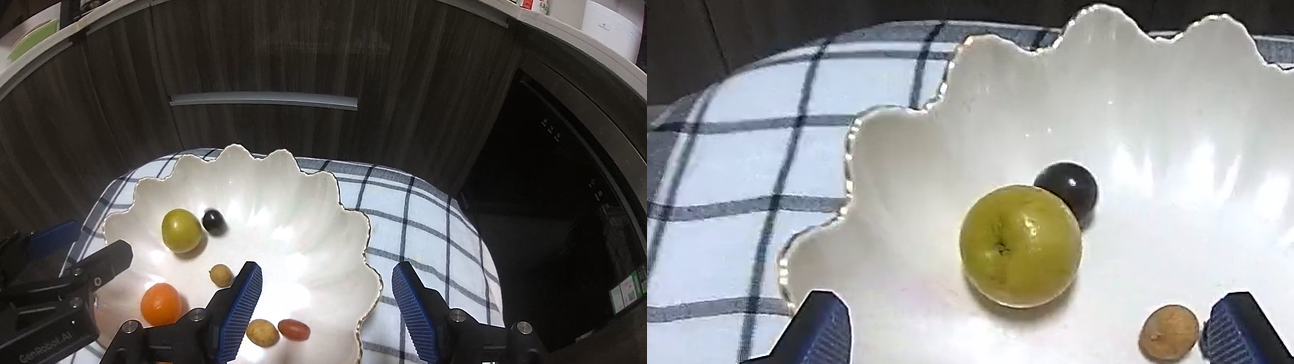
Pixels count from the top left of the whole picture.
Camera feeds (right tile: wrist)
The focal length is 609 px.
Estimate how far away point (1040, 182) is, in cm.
26.0
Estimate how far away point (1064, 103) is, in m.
0.279
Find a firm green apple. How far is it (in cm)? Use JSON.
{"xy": [1019, 245], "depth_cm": 21.9}
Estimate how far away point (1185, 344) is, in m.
0.224
